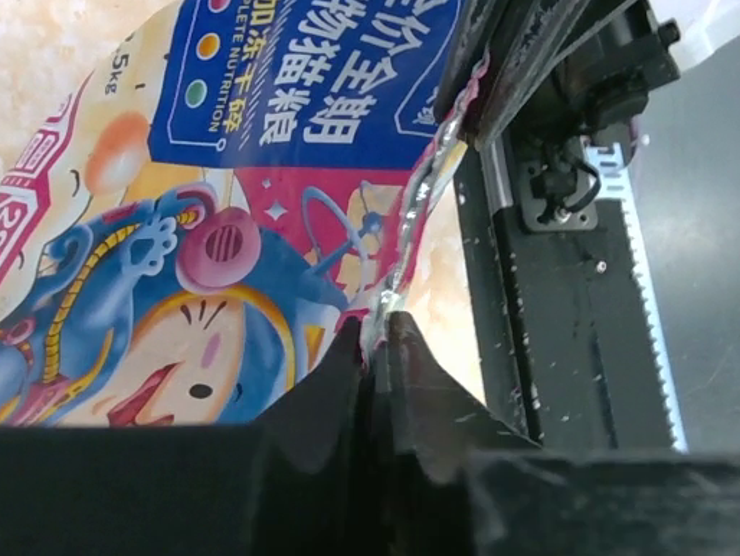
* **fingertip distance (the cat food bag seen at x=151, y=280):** 10.3 centimeters.
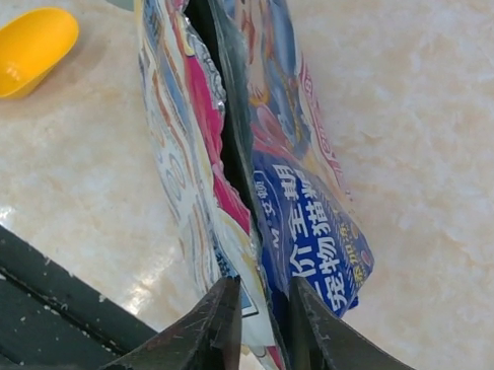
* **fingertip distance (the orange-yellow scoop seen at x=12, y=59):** 44.2 centimeters.
